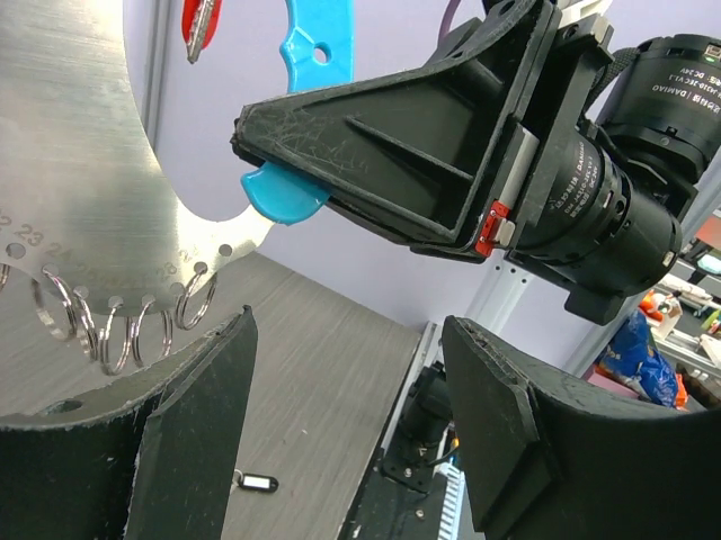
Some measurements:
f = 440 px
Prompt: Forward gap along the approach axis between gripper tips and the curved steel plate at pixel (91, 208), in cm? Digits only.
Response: 1.3

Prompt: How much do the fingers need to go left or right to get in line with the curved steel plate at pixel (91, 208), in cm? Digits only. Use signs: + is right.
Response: -7.4

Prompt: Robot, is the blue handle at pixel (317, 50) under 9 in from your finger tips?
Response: yep

